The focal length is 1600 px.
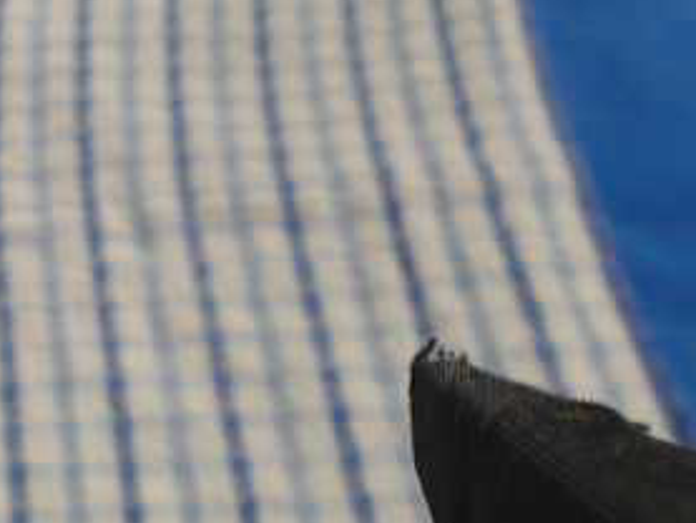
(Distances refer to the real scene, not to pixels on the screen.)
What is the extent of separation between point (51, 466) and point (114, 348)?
38 millimetres

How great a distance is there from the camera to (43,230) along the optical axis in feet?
1.345

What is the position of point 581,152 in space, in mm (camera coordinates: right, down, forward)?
(62, -29, 440)

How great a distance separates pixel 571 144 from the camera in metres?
0.441

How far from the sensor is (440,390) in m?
0.154

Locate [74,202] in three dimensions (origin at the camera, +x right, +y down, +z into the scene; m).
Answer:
(-0.072, -0.016, 0.417)

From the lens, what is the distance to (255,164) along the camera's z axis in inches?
16.88

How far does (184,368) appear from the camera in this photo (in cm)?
38.1

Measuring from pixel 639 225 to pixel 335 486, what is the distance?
11.5 cm

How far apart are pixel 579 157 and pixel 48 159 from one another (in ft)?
0.464

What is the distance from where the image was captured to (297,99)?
17.61 inches

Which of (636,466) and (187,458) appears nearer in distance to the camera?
(636,466)

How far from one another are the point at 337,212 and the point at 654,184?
84 millimetres

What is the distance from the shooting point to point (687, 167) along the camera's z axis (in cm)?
43.9

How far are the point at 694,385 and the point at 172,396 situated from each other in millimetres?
123

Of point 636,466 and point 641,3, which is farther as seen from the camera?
point 641,3

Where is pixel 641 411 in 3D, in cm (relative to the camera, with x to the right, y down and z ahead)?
(6.8, 3.5, 38.4)

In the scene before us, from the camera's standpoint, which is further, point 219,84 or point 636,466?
point 219,84

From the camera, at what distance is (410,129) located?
44.1 centimetres

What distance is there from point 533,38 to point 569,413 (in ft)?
1.121

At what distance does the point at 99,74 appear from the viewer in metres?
0.451
